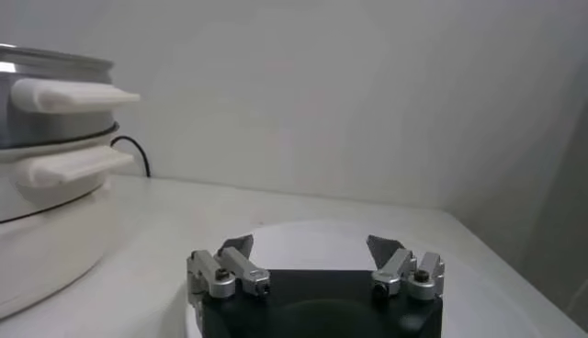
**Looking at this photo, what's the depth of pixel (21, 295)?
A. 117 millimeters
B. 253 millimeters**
B. 253 millimeters

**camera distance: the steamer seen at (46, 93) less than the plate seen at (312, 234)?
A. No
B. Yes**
B. Yes

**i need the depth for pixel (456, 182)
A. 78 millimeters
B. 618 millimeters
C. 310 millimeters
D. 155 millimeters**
B. 618 millimeters

